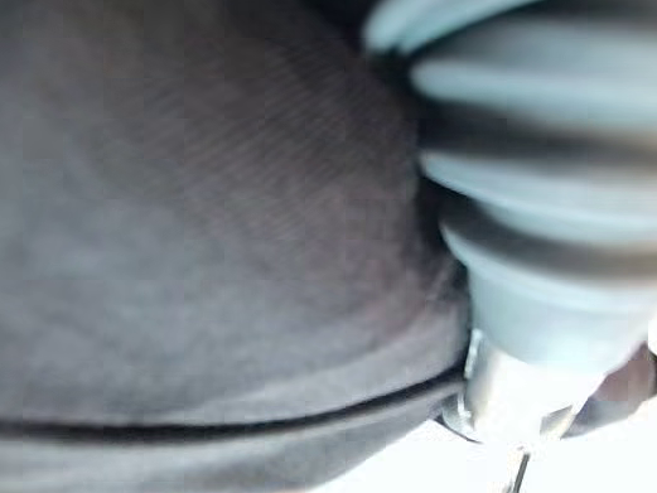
From the viewpoint of this photo, the black cloth located at (170, 209) is 5 centimeters away.
From where the picture was taken, point (259, 330) is about 6 centimeters away.
Comparing point (435, 400) with point (145, 226), the nearer to the camera is point (145, 226).
Straight-line distance, point (576, 269) to the black cloth located at (170, 209): 6 centimeters.
Between point (576, 269) and point (498, 383), the one that lies farther from the camera is point (498, 383).
